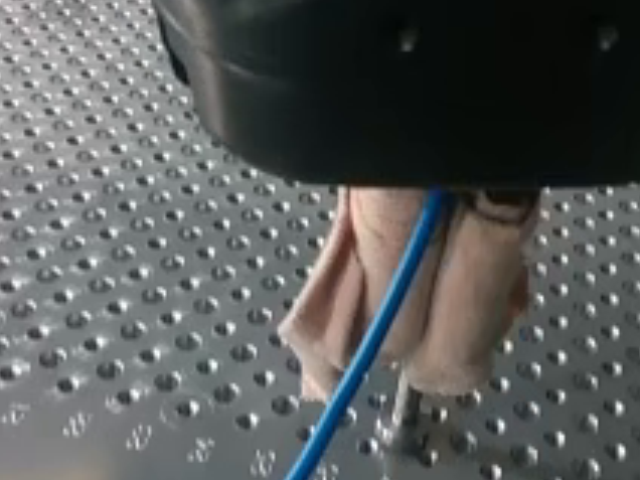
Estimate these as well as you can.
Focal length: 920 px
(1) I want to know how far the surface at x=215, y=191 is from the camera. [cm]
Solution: 39.9 cm
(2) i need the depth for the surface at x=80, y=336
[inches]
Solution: 12.7 in
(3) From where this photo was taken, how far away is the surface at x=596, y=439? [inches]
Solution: 11.8 in
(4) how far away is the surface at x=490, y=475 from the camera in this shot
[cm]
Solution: 28.9 cm
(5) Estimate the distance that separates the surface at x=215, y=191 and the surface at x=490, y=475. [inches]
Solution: 7.0 in
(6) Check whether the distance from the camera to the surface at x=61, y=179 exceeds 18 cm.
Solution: yes
